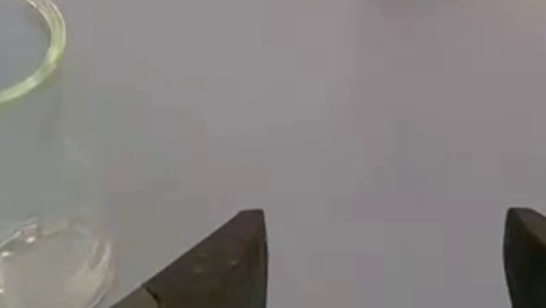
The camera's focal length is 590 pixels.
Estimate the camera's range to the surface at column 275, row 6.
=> 38.3 cm
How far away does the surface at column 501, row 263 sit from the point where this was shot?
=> 30.2 cm
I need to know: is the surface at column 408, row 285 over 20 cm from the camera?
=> Yes
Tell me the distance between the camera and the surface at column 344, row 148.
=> 32.8 cm
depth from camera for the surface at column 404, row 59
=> 37.5 cm
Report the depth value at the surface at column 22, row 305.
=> 25.7 cm
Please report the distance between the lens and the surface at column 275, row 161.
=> 31.6 cm
